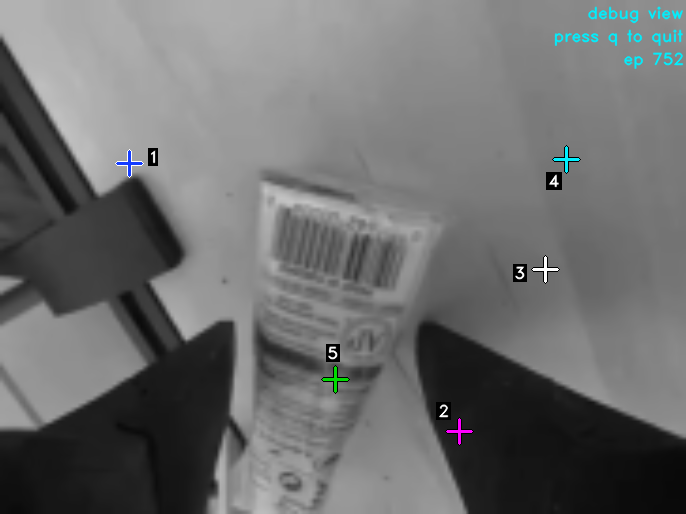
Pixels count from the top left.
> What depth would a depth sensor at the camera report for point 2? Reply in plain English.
The distance from the camera to point 2 is 3.5 inches.
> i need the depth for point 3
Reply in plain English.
The camera sees point 3 at a depth of 3.9 inches.
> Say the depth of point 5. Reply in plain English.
The camera sees point 5 at a depth of 3.9 inches.
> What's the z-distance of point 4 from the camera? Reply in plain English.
The range from the camera to point 4 is 3.5 inches.
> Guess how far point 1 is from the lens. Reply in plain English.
In this image, the depth of point 1 is roughly 4.5 inches.
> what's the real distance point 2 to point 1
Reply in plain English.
Point 1 lies at a distance from point 2 of about 3.9 inches.
